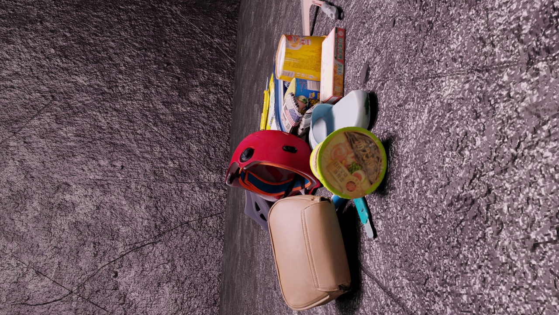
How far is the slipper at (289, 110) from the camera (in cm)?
107.2
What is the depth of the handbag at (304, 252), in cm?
74.0
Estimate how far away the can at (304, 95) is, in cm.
96.4
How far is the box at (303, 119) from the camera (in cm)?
92.3
